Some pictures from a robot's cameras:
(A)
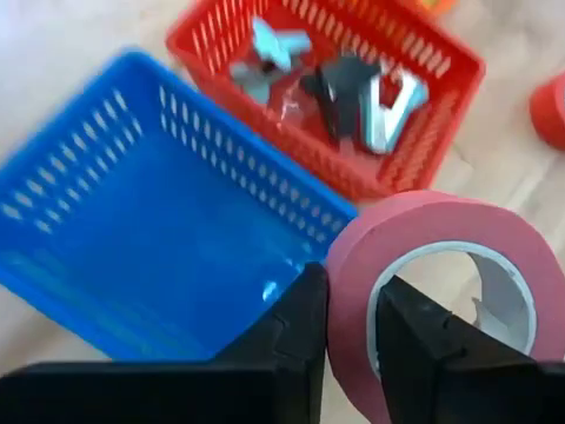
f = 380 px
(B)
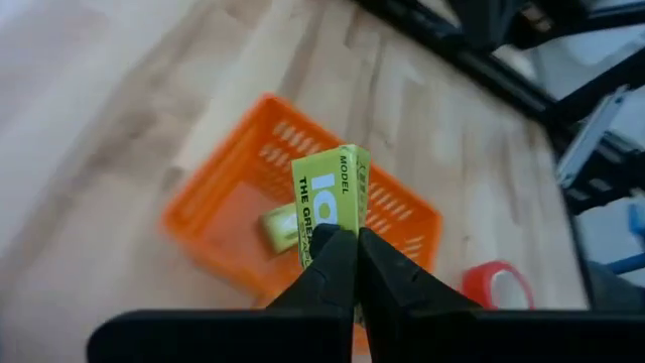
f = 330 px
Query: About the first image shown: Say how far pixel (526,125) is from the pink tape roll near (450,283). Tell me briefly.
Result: Just about 0.178 m.
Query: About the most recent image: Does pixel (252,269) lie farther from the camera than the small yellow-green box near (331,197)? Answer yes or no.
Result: Yes
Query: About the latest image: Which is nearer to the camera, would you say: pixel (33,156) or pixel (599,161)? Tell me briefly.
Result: Looks like pixel (33,156).
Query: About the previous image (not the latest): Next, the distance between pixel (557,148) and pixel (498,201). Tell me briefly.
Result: ~0.095 m
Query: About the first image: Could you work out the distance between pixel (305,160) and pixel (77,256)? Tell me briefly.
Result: About 0.144 m, straight-line.
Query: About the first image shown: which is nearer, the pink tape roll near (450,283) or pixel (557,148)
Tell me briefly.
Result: That's the pink tape roll near (450,283).
